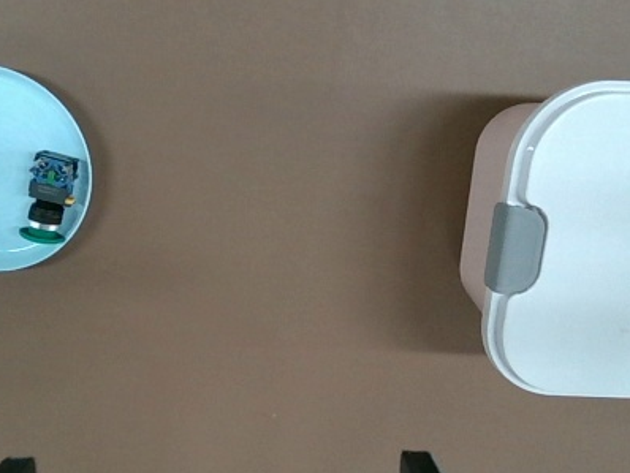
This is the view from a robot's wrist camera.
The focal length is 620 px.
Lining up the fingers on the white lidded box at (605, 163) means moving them 0.246 metres to the right and 0.087 metres up.
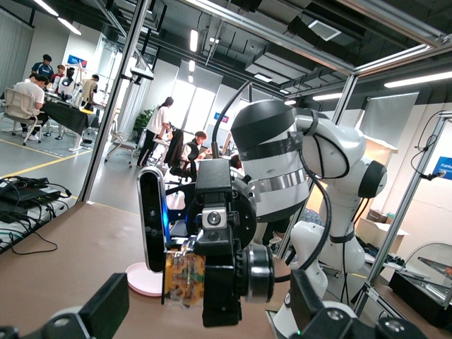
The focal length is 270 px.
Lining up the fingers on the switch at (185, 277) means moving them 0.025 metres to the left and 0.028 metres down.
